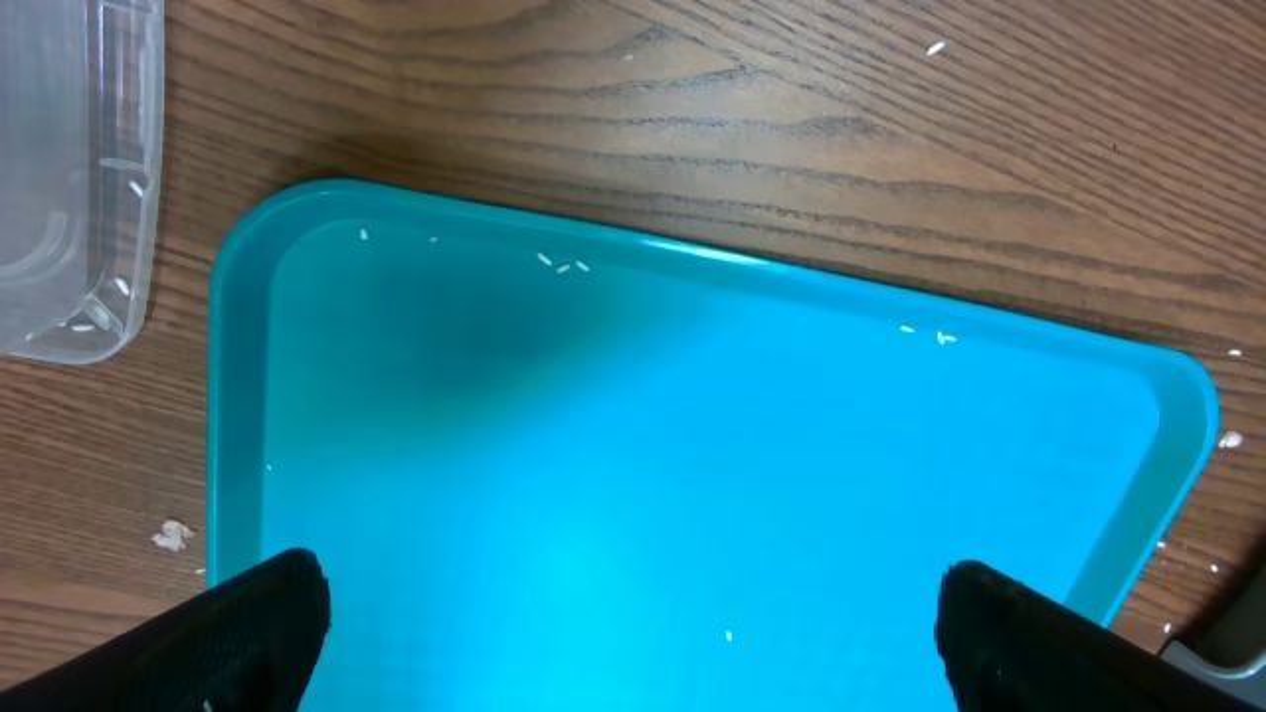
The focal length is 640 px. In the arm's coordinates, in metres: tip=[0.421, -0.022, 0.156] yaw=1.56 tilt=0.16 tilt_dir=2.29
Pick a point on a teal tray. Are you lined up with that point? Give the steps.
Teal tray: pixel (635, 467)
Going straight down, the gripper lands at: (581, 303)
Error right in the picture ≈ 0.022 m
Error up in the picture ≈ -0.072 m
Picture right, in the arm's axes = (cos(yaw), sin(yaw)) = (cos(1.56), sin(1.56)) = (0.011, 1.000)
Picture up, in the arm's axes = (-sin(yaw), cos(yaw)) = (-1.000, 0.011)
Move = error right * picture right + error up * picture up = 0.022 * (0.011, 1.000) + (-0.072) * (-1.000, 0.011) = (0.072, 0.021) m
Target = tip + move = (0.421, -0.022) + (0.072, 0.021) = (0.493, -0.001) m
Distance to move = sqrt(0.072^2 + 0.021^2) = 0.075 m
Lined up (within 0.02 m)? 0.075 >= 0.02, so no
